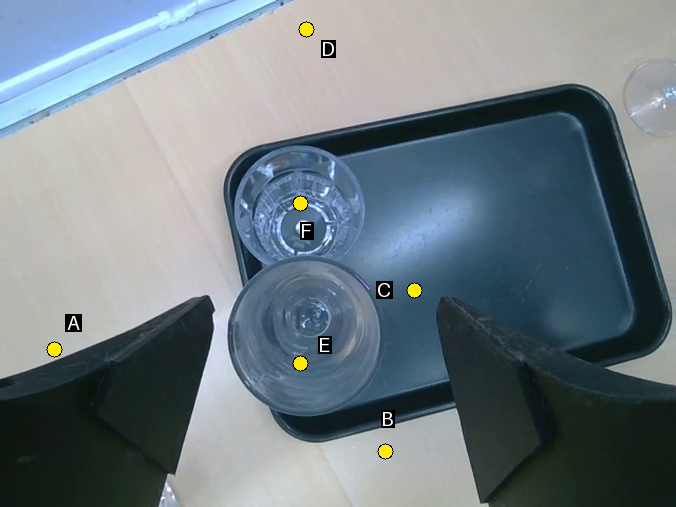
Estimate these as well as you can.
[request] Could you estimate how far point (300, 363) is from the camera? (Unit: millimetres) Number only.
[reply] 138
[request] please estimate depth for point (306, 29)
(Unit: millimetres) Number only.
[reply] 370
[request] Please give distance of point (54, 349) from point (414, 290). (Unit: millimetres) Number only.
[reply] 303
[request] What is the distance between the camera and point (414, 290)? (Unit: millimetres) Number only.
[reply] 357
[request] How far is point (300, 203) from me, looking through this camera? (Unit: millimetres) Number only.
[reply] 353
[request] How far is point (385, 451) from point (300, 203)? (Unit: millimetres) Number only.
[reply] 221
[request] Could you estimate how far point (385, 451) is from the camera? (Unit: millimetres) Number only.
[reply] 345
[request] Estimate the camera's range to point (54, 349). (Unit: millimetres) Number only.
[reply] 335
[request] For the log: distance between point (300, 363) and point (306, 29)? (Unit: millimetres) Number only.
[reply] 336
